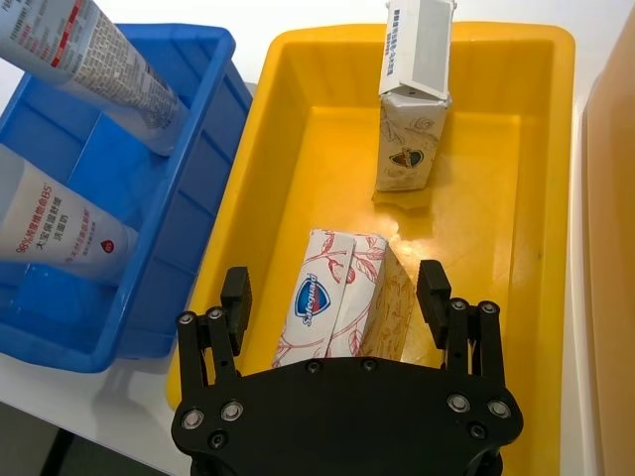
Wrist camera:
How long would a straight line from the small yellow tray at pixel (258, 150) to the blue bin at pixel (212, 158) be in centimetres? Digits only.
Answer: 5.6
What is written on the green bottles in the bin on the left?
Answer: The bottles in the bin on the left are not green; they are whitish with printed text.
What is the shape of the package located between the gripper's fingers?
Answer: The package is a rectangular block.
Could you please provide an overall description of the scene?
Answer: A black two-fingered gripper is positioned above a yellow bin that holds two patterned packages. To the left, a blue bin contains two pale bottles with printed labels. The bins rest on a white surface, and part of an orange object is visible at the right edge.
